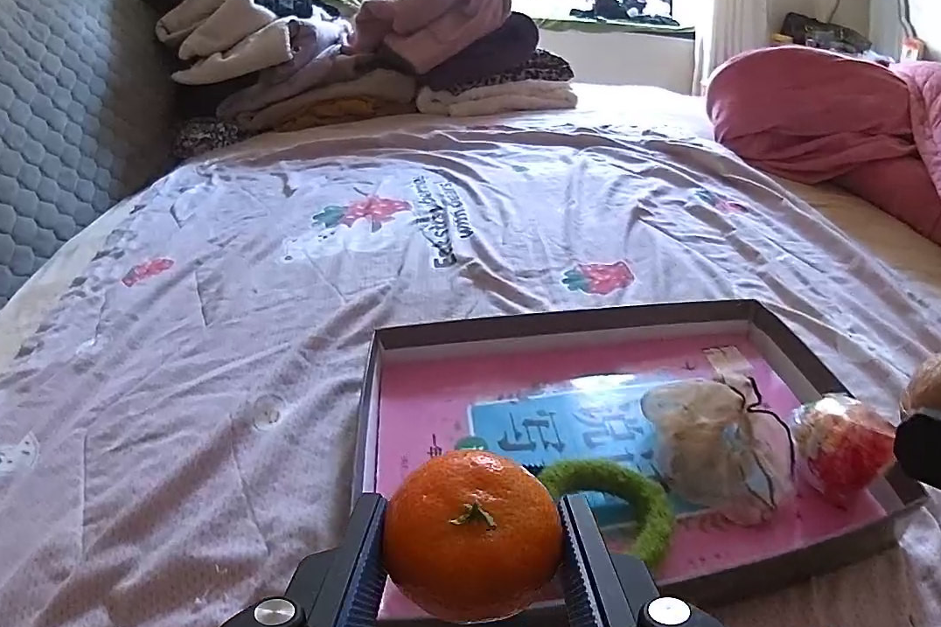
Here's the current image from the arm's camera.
Prompt: Who's closer to the camera, the bed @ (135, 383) or the large tangerine?
Response: large tangerine

Prompt: distance camera the pale drawstring pouch
(Unit: inches)
Response: 10.6

Prompt: Ignore everything else; how wide is the large tangerine? (Unit: inches)
Response: 1.4

